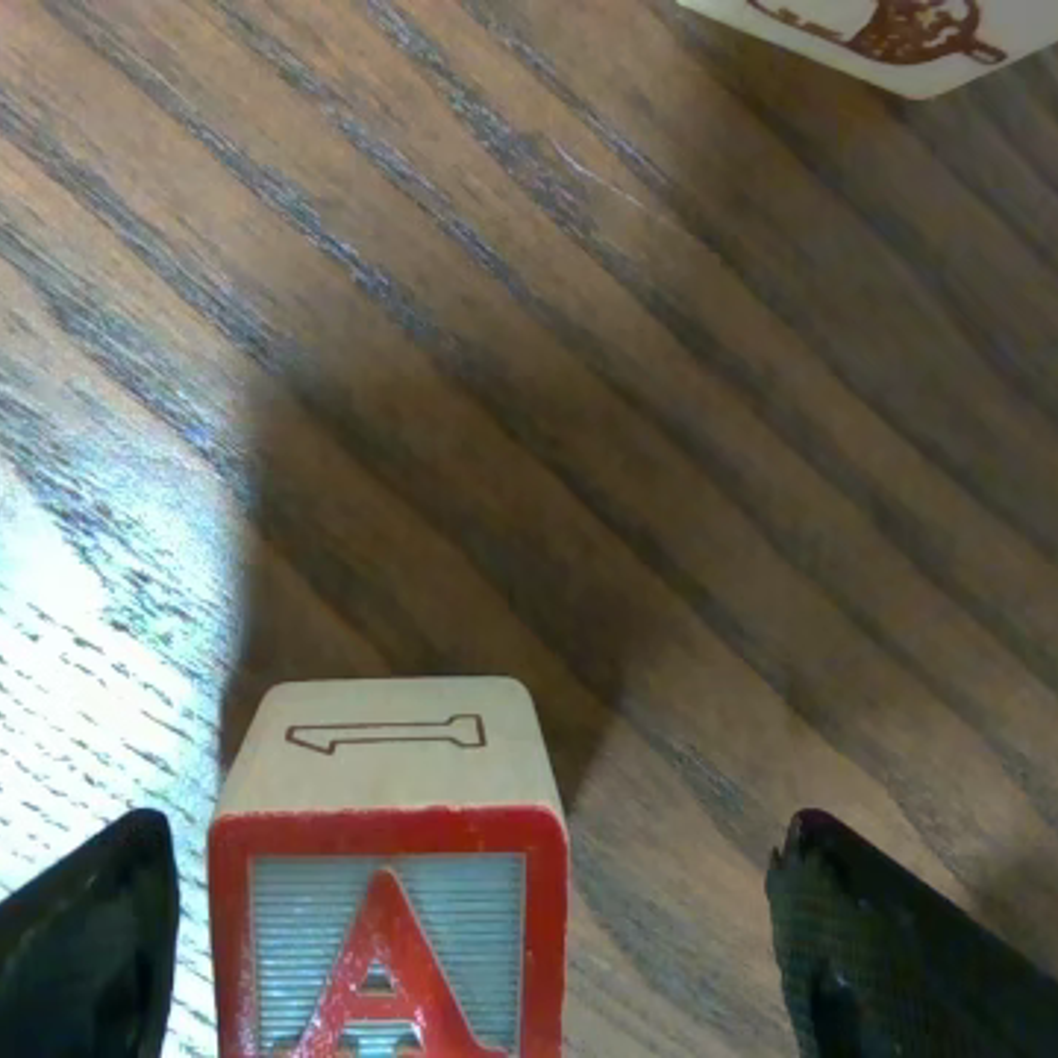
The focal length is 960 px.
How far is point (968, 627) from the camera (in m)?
0.110
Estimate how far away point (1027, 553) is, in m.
0.108
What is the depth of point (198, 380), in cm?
10.0
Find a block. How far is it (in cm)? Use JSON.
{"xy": [386, 839], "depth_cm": 7.7}
